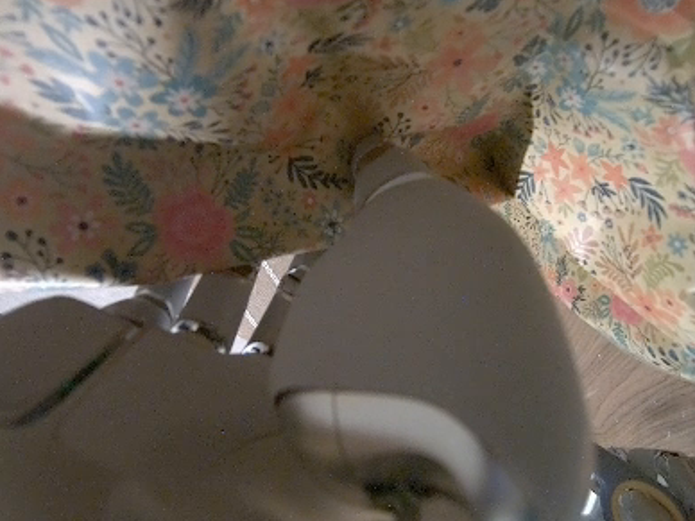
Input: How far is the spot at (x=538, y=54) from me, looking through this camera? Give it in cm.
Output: In this image, the depth of the spot at (x=538, y=54) is roughly 11.0 cm.
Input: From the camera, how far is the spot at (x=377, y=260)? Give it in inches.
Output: The spot at (x=377, y=260) lies at roughly 2.5 in from the camera.
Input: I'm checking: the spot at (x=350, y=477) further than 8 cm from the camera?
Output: No
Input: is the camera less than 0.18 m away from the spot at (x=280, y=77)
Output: Yes
